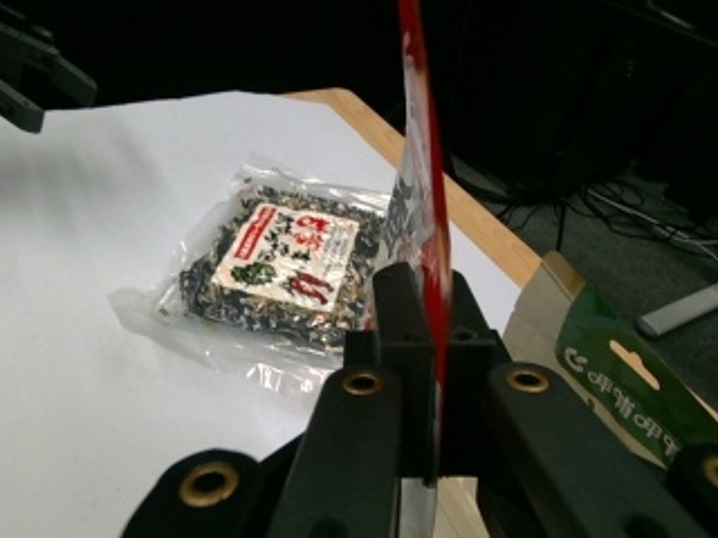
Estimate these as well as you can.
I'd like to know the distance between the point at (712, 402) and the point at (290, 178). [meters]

About 1.284 meters

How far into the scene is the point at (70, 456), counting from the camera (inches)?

About 11.7 inches

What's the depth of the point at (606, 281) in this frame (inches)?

About 60.0 inches

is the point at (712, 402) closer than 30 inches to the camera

No

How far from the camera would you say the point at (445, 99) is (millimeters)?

About 1591 millimeters

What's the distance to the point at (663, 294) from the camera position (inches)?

About 59.2 inches

